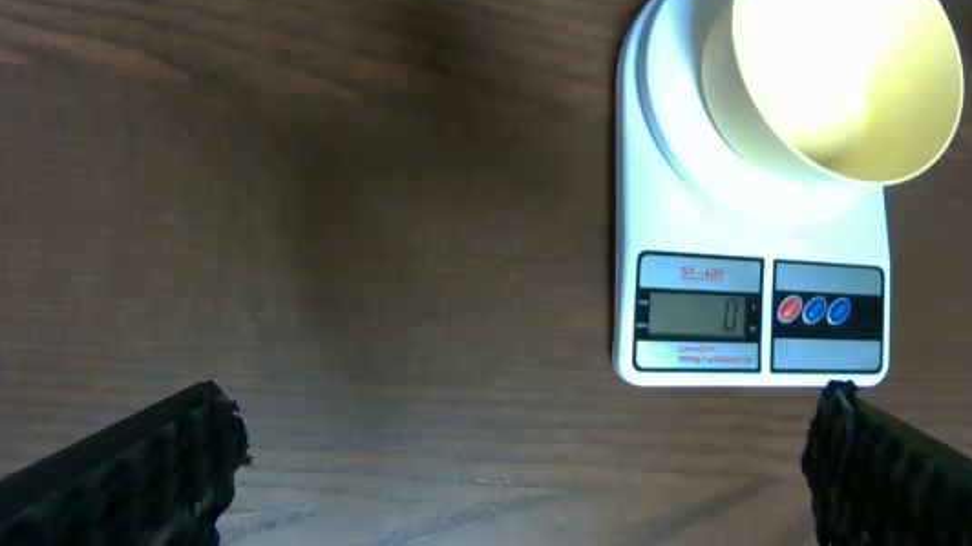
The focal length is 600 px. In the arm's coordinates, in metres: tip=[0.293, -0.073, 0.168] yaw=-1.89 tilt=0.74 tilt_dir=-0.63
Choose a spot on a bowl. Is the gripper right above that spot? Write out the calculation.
Bowl: at (845, 53)
Going straight down, the gripper lands at: (418, 385)
Error right in the picture ≈ 0.201 m
Error up in the picture ≈ 0.164 m
Picture right, in the arm's axes = (cos(yaw), sin(yaw)) = (cos(-1.89), sin(-1.89)) = (-0.314, -0.949)
Picture up, in the arm's axes = (-sin(yaw), cos(yaw)) = (0.949, -0.314)
Move = error right × picture right + error up × picture up = 0.201 × (-0.314, -0.949) + 0.164 × (0.949, -0.314) = (0.093, -0.242) m
New position = tip + move = (0.293, -0.073) + (0.093, -0.242) = (0.386, -0.315) m
Length of the move = √(0.093² + (-0.242)²) = 0.259 m
Lined up (within 0.02 m)? 0.259 ≥ 0.02, so no
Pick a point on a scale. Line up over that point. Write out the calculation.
Scale: at (753, 318)
Going straight down, the gripper lands at: (418, 385)
Error right in the picture ≈ 0.157 m
Error up in the picture ≈ 0.032 m
Picture right, in the arm's axes = (cos(yaw), sin(yaw)) = (cos(-1.89), sin(-1.89)) = (-0.314, -0.949)
Picture up, in the arm's axes = (-sin(yaw), cos(yaw)) = (0.949, -0.314)
Move = error right × picture right + error up × picture up = 0.157 × (-0.314, -0.949) + 0.032 × (0.949, -0.314) = (-0.019, -0.159) m
New position = tip + move = (0.293, -0.073) + (-0.019, -0.159) = (0.274, -0.232) m
Length of the move = √((-0.019)² + (-0.159)²) = 0.160 m
Lined up already (within 0.02 m)? 0.160 ≥ 0.02, so no
